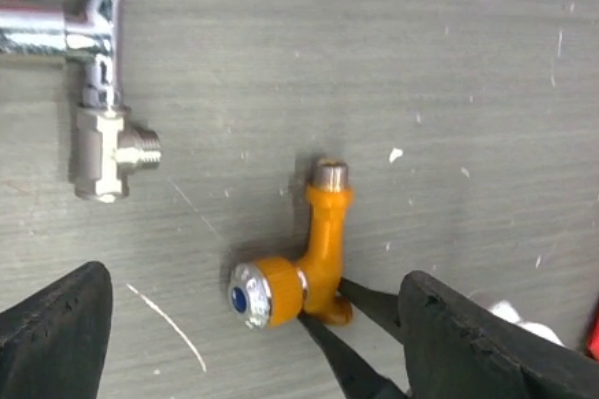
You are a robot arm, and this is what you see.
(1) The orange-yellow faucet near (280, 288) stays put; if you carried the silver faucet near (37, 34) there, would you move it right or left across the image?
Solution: right
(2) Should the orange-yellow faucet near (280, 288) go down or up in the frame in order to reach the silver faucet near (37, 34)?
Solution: up
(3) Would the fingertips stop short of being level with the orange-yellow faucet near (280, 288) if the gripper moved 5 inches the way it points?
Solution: no
